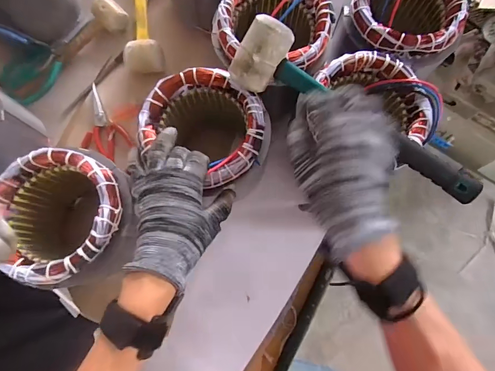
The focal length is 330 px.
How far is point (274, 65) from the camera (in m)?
0.33
